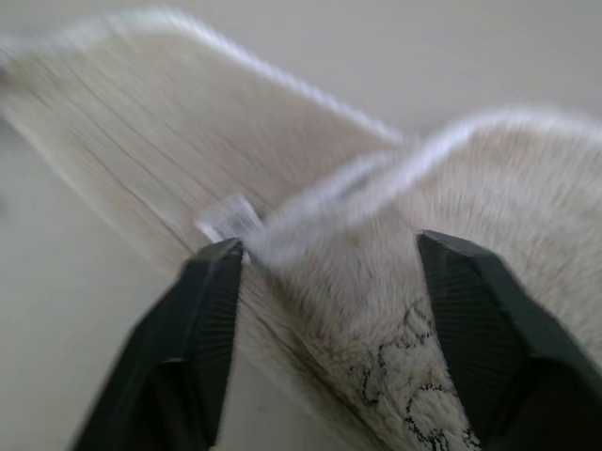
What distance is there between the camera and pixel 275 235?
114 mm

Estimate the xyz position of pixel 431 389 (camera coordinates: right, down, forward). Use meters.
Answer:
(0.032, 0.039, 0.088)

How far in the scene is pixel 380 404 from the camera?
0.09 metres

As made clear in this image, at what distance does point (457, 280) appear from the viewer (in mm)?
79

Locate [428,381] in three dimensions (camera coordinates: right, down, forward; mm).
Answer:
(32, 38, 89)

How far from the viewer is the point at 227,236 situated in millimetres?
120

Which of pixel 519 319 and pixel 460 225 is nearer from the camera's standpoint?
pixel 519 319

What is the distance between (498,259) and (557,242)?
0.145 ft

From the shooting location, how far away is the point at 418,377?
0.295ft

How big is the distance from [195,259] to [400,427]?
6.1 centimetres

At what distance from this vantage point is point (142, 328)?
64mm

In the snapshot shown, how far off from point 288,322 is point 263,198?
4.7cm

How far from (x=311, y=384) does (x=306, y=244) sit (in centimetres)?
3.8

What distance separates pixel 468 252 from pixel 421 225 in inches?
1.34

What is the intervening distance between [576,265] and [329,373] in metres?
0.07

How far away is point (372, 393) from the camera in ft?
0.30

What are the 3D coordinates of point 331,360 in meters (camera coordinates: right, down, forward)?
(0.009, 0.034, 0.094)

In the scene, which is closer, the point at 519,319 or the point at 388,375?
the point at 519,319

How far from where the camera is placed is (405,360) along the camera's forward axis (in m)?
0.09

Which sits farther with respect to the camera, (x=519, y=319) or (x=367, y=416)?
(x=367, y=416)

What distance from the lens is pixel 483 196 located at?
115 millimetres
